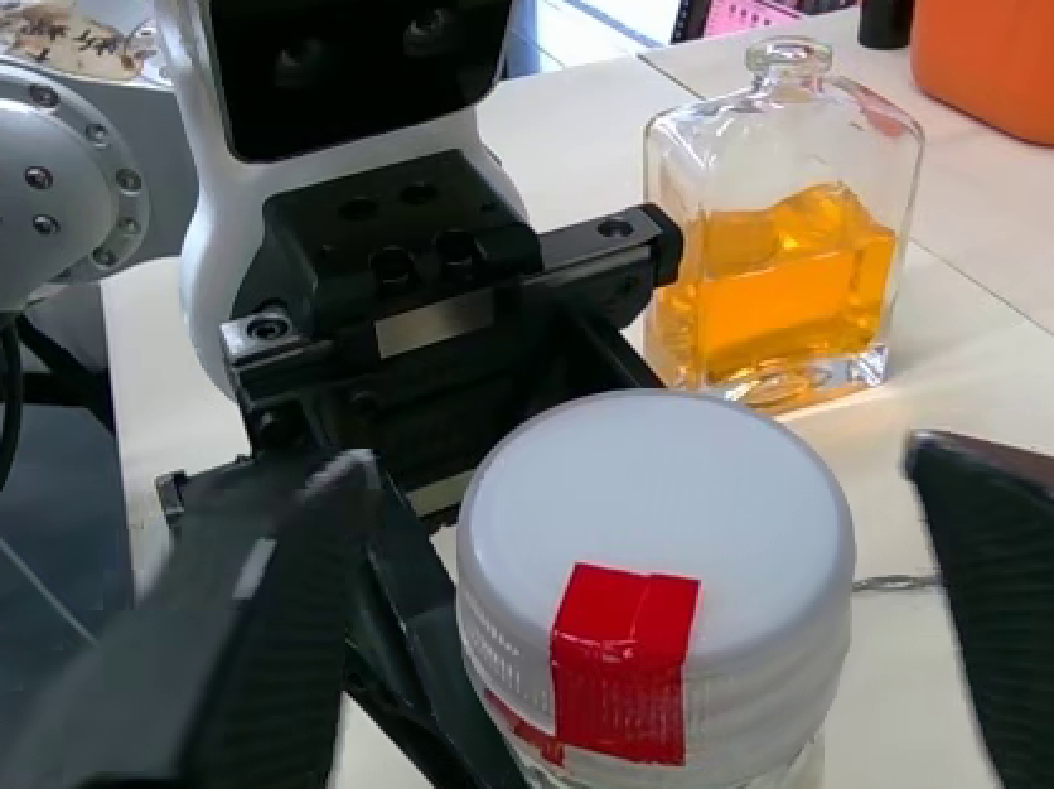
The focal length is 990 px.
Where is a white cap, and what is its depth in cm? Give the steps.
Position in the image: (629, 482)
Edges: (460, 588), (848, 601)
Apparent size = sqrt((848 - 460)^2 + (601 - 588)^2) = 388 px
True size ≈ 3.1 cm
Depth = focal length * true size / apparent size = 990 * 3.1 / 388 = 7.9 cm
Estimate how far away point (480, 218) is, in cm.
15.1
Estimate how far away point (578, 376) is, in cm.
16.3
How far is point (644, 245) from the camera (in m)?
0.164
